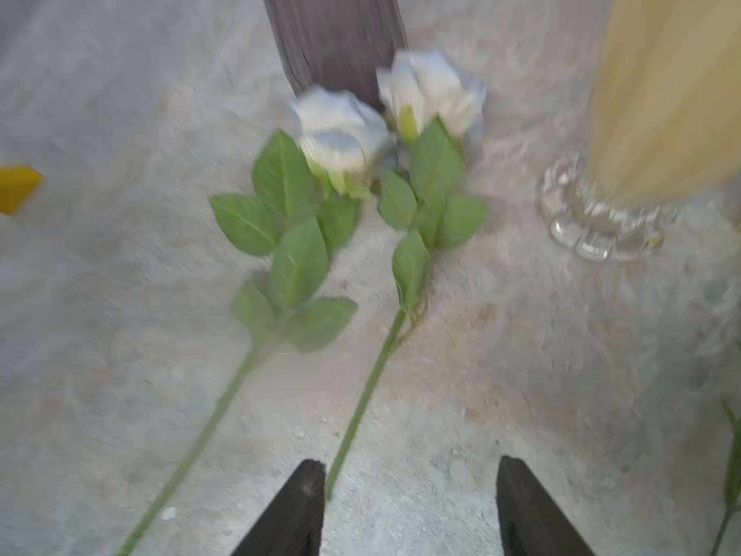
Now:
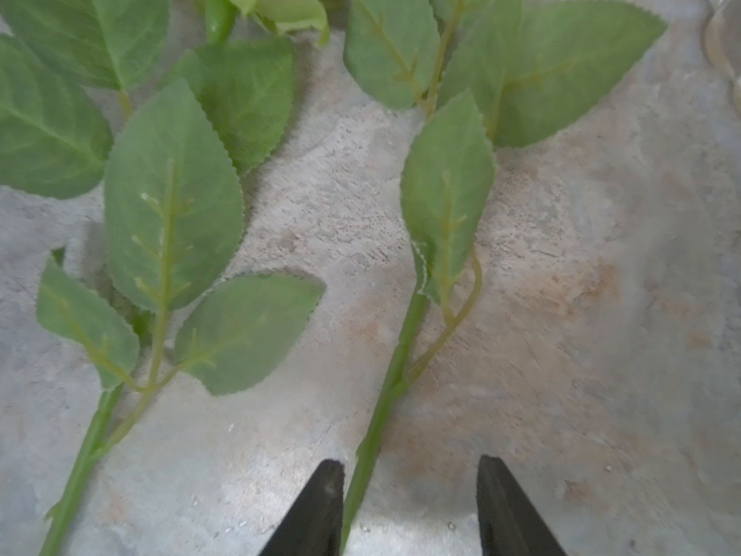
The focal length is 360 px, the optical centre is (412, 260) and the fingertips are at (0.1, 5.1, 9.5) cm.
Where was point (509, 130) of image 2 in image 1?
[442, 242]
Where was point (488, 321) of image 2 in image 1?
[432, 327]
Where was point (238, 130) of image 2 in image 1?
[329, 235]
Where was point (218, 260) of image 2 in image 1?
[312, 289]
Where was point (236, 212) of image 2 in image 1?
[323, 269]
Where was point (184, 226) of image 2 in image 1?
[302, 272]
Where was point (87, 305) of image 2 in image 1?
[259, 302]
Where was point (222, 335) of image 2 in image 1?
[307, 324]
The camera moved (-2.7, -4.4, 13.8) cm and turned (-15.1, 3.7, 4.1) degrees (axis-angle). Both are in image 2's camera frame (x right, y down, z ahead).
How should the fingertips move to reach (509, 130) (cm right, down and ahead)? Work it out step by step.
Same point in image 1: (442, 242)
Lens distortion: small
With the camera's turn undone = (442, 242) rotated by (15.1, -3.7, -4.1) degrees = (415, 142)
Parallax in x = 415 − 509 = -94 px
Pixels from centre = 415 − 412 = 3 px
Depth = (focal length × move right − pixels from centre × move ahead) / parallax = (360 × (-2.7) − 3 × 13.8) / (-94) = (-972 − 41.4) / (-94) = -1013.4 / (-94) = 10.8 cm
Right of the camera ≈ 2.9 cm
Down from the camera ≈ -3.6 cm
Offset = (right, down, depth) − fingertips = (2.9, -3.6, 10.8) − (0.1, 5.1, 9.5) = (2.8, -8.7, 1.3) cm
Between the fingers? no
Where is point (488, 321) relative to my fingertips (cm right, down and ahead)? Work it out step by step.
Same point in image 1: (432, 327)
Lens distortion: small
With the camera's turn undone = (432, 327) rotated by (15.1, -3.7, -4.1) degrees = (410, 231)
Parallax in y = 231 − 321 = -90 px
Pixels from centre = 231 − 260 = -29 px
Depth = (focal length × move down − pixels from centre × move ahead) / parallax = (360 × (-4.4) − (-29) × 13.8) / (-90) = (-1584 − (-400.2)) / (-90) = -1183.8 / (-90) = 13.2 cm
Right of the camera = (x − centre x) × depth / focal length = (488 − 412) × 13.2 / 360 = 2.8 cm
Down from the camera = (y − centre y) × depth / focal length = (321 − 260) × 13.2 / 360 = 2.2 cm
Offset = (right, down, depth) − fingertips = (2.8, 2.2, 13.2) − (0.1, 5.1, 9.5) = (2.7, -2.9, 3.7) cm
Between the fingers? no
